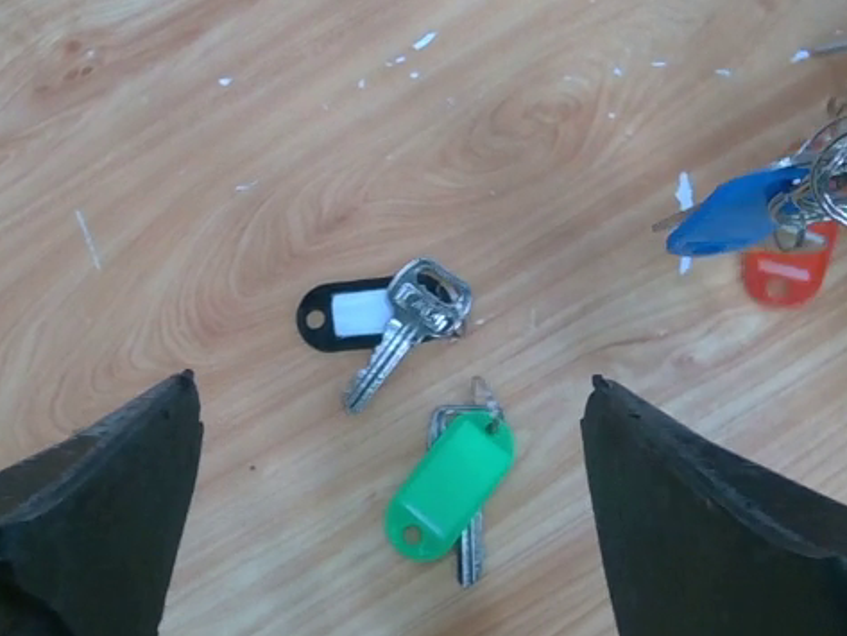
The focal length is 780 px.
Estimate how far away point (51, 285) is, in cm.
25.4
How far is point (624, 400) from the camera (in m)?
0.133
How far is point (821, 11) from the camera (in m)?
0.258
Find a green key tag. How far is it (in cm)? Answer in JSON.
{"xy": [439, 498], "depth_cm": 22.5}
